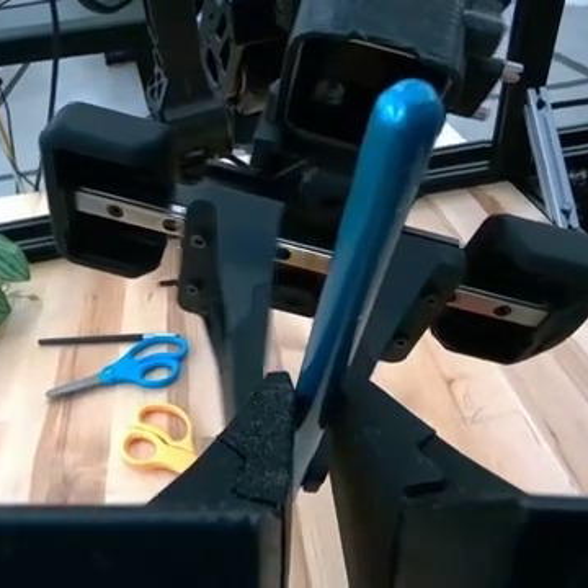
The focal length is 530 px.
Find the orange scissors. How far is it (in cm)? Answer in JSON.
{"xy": [172, 456], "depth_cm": 38.0}
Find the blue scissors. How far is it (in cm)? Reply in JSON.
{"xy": [131, 368], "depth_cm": 45.3}
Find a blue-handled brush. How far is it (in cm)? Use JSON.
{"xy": [407, 116], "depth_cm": 6.1}
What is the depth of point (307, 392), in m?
0.097
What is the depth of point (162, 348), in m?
0.472
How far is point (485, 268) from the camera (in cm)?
18.1
